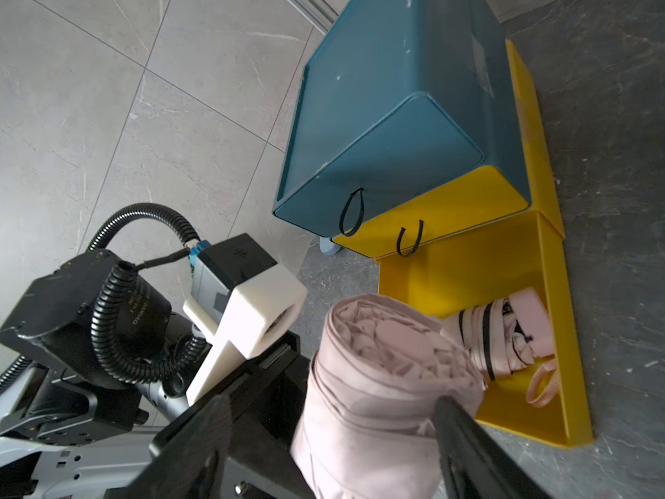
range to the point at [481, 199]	8.9 inches
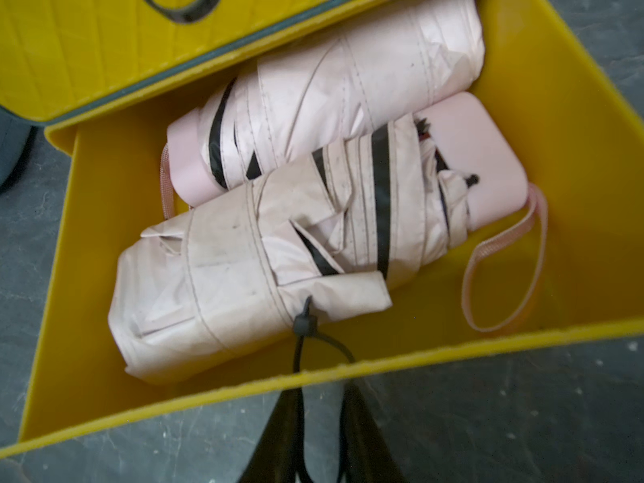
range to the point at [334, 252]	3.5 inches
